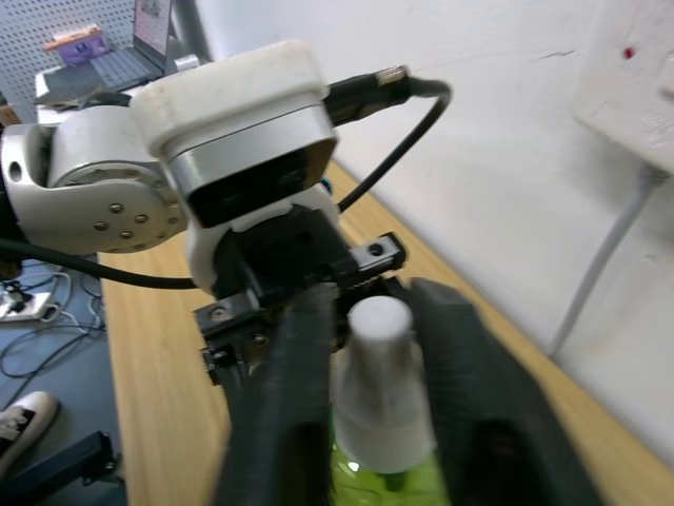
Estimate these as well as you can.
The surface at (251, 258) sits 0.14 m from the camera.
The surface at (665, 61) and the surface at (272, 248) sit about 0.16 m from each other.
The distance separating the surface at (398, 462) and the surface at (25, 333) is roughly 1.24 m.
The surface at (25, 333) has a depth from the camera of 1.04 m.
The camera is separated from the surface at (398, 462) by 0.11 m.
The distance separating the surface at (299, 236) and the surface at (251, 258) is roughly 0.02 m.
